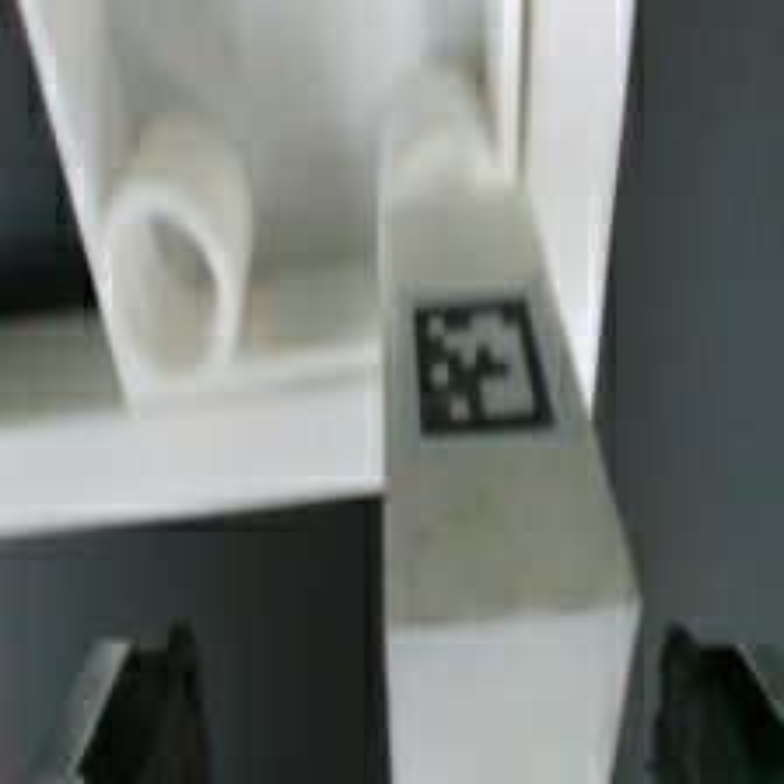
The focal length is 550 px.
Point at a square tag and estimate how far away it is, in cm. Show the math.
Location: (474, 362)
Edge pixels: (417, 370), (539, 362)
Span in pixels = √((539 - 417)² + (370 - 362)²) = 122 px
Physical span ≈ 2.0 cm
Depth = focal length × physical span / span in pixels = 550 × 2.0 / 122 = 9.0 cm
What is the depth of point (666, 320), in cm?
17.7
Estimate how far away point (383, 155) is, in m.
0.15
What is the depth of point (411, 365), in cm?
9.2
